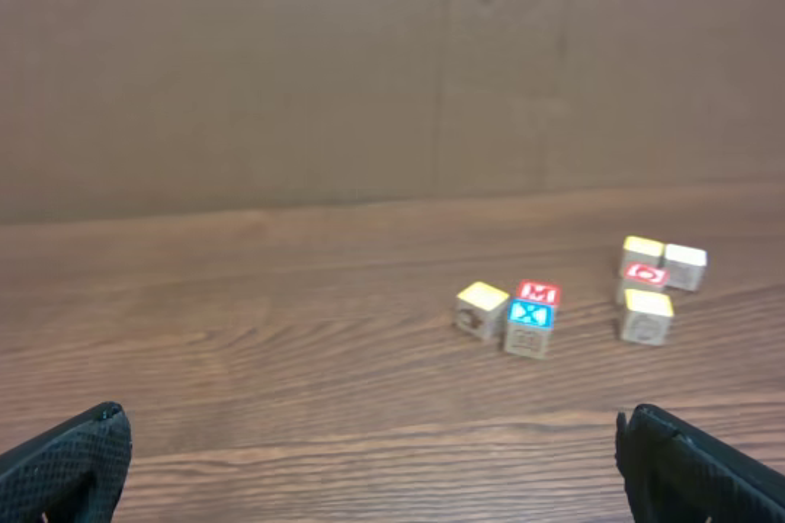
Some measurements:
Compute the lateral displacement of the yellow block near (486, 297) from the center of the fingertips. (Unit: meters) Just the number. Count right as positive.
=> 0.093
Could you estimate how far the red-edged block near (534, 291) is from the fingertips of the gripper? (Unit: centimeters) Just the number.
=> 31.3
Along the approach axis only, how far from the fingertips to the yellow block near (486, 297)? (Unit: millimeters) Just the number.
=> 254
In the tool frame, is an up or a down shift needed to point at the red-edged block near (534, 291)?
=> down
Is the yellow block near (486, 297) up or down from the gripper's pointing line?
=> down
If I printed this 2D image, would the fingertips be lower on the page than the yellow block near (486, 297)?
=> yes
